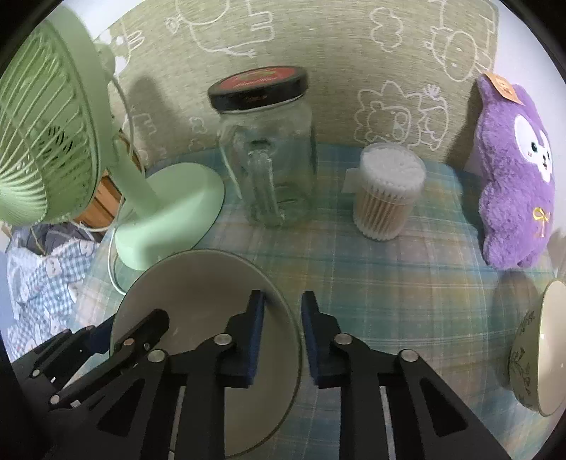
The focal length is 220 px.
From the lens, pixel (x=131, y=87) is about 20.4cm away.
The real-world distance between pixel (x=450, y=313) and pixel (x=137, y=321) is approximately 25.4cm.
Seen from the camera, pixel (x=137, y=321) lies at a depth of 12.2cm.
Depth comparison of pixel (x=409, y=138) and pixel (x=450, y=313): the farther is pixel (x=409, y=138).
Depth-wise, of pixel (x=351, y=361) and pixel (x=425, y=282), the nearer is pixel (x=351, y=361).
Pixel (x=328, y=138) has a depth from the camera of 25.8cm.
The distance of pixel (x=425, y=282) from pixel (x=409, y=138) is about 18.5cm.
